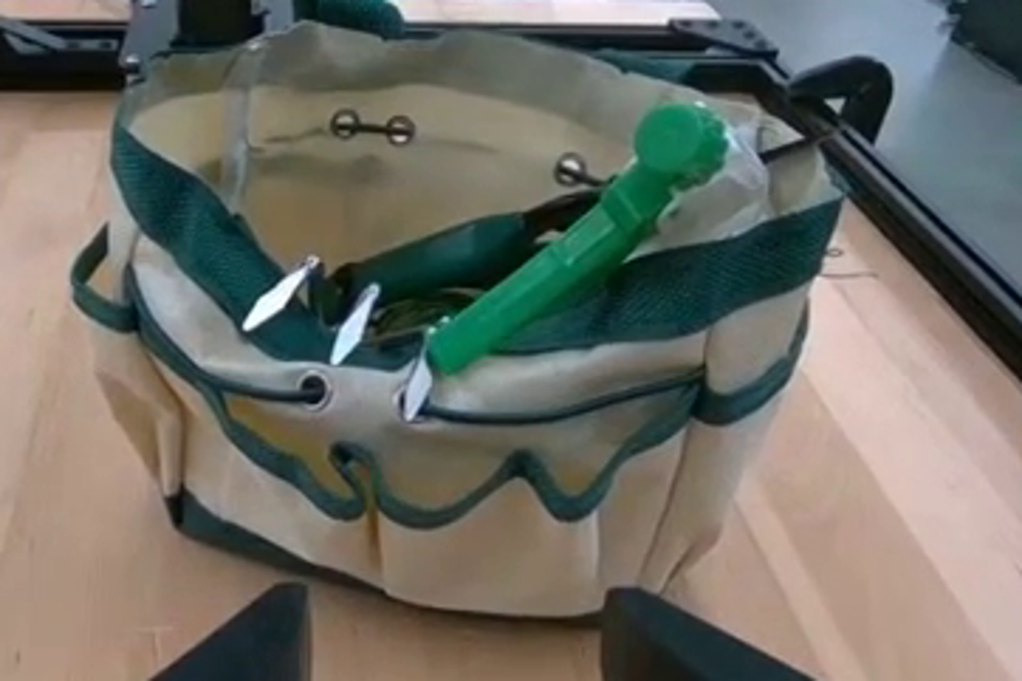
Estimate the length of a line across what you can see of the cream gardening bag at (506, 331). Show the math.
Actual size ≈ 17.5 cm
Opposite edges: (110, 218), (772, 407)
Size in pixels = √((772 − 110)² + (407 − 218)²) = 688 px
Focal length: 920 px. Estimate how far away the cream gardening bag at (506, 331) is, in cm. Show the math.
Distance from the camera = focal length × actual size / size in pixels = 920 × 17.5 / 688 = 23.4 cm
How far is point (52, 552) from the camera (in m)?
0.313
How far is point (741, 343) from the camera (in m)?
0.211
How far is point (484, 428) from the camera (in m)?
0.218
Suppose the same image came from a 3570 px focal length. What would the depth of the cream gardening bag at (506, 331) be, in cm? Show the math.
Distance from the camera = focal length × actual size / size in pixels = 3570 × 17.5 / 688 = 90.8 cm
